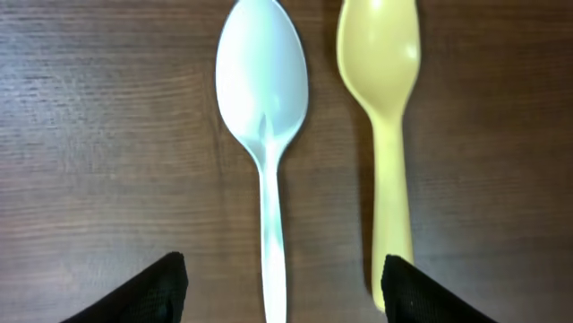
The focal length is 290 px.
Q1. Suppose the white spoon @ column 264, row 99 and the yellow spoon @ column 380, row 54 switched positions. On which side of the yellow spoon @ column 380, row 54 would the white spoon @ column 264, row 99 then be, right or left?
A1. right

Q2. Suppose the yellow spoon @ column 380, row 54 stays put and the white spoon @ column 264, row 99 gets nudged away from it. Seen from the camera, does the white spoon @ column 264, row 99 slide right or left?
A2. left

